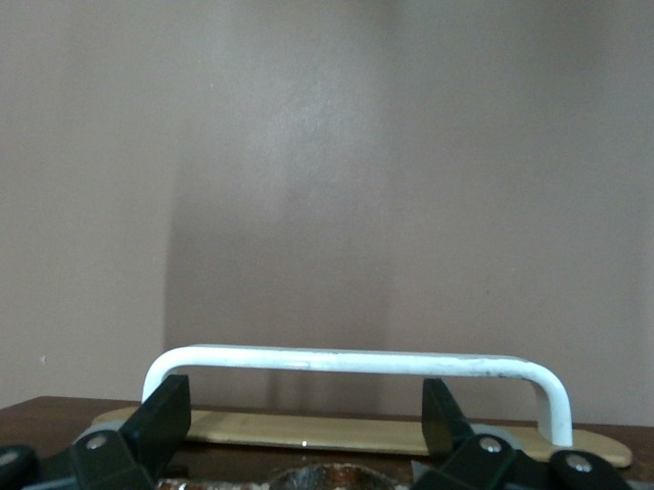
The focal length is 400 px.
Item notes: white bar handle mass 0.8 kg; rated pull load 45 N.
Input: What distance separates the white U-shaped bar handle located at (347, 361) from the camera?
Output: Roughly 15.6 centimetres from the viewpoint.
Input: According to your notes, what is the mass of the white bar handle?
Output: 0.8 kg
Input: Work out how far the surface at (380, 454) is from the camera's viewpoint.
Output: The surface at (380, 454) sits about 14.4 centimetres away.
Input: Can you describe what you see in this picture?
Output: A long, rounded white bar handle stands over a flat tan strip on a dark brown surface, with a plain greyish-beige wall behind it and my black gripper fingers in the foreground.
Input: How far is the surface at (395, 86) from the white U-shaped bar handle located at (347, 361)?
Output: 23.0 centimetres
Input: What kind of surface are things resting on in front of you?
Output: A dark brown, wood-like surface
